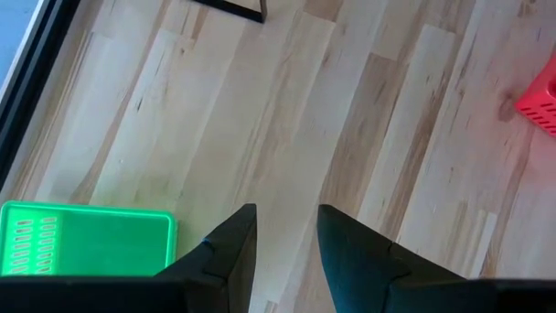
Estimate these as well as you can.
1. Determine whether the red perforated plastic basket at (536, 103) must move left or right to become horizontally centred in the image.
left
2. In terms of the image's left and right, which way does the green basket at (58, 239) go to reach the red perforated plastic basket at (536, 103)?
right
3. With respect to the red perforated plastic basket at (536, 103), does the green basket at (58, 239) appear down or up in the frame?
down
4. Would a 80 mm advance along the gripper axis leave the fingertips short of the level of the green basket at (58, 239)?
yes
